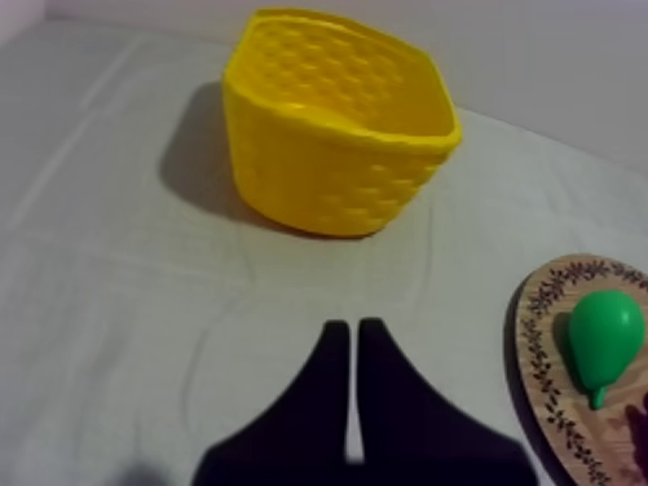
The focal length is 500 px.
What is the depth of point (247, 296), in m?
0.357
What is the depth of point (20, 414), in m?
0.236
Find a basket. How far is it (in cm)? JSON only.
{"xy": [353, 95], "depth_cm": 54.5}
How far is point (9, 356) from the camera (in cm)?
26.0
